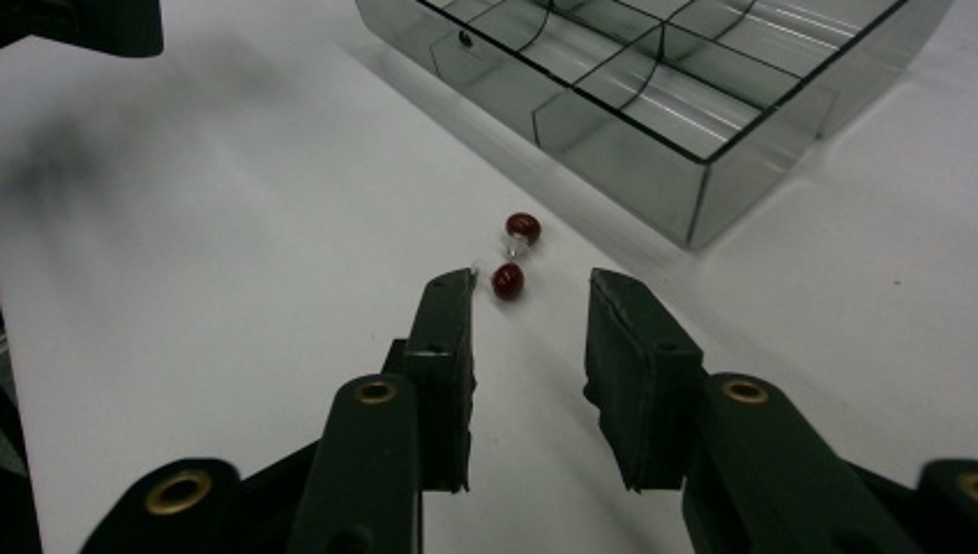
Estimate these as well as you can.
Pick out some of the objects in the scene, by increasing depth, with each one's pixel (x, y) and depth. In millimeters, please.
- red wrapped candy: [508, 280]; 145 mm
- clear plastic organizer tray: [686, 114]; 175 mm

